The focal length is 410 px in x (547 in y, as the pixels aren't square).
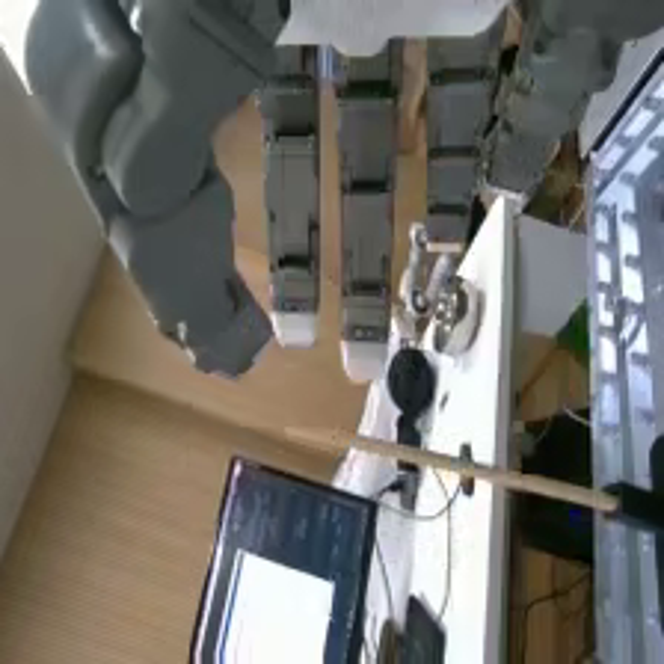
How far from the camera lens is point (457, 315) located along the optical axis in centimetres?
68.5

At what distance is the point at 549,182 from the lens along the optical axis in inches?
70.46

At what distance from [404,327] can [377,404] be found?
188mm

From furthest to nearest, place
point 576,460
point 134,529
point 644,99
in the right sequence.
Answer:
1. point 134,529
2. point 576,460
3. point 644,99

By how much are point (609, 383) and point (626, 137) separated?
0.131 meters

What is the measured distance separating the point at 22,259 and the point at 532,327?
2.279 metres

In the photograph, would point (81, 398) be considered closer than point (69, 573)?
No

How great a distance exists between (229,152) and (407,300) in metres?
1.764

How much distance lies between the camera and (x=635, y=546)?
0.211 m

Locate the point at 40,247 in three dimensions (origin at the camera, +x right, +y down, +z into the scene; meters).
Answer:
(-1.517, -0.321, 2.061)

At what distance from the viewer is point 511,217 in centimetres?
65.6

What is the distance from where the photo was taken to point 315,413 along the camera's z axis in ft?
8.019

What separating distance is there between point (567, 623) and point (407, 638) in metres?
0.928

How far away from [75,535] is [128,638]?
54.6cm

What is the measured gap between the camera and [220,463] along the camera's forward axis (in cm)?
251.4

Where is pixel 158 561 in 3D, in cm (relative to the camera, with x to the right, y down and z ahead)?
(-103.5, 101.6, 234.9)

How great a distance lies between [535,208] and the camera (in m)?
1.930

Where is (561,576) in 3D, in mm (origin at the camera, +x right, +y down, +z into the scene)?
(761, 627, 1360)

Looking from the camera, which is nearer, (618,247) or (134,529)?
(618,247)

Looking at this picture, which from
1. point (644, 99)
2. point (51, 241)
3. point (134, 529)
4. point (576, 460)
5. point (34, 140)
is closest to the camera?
point (644, 99)

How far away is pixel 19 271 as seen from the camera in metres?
1.955

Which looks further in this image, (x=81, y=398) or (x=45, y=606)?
(x=81, y=398)

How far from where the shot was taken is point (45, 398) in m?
2.357
